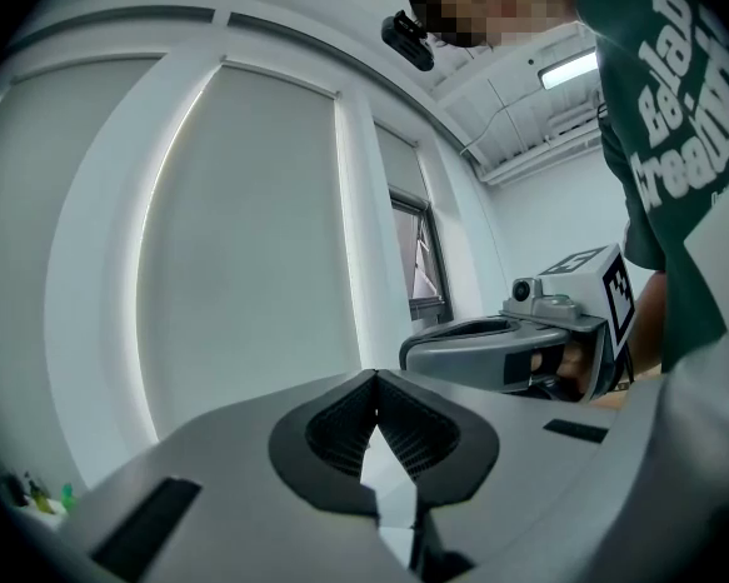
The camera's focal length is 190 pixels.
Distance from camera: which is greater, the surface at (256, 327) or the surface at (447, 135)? The surface at (447, 135)
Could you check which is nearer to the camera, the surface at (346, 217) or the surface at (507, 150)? The surface at (346, 217)
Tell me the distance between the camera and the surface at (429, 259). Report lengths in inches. ~51.1 inches
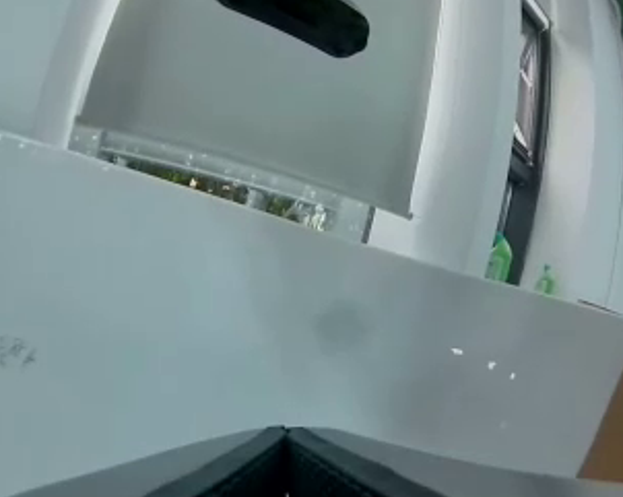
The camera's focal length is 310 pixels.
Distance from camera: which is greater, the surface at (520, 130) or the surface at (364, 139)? The surface at (520, 130)
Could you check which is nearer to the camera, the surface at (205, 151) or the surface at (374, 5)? The surface at (205, 151)
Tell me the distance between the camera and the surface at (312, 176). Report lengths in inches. ~24.9 inches
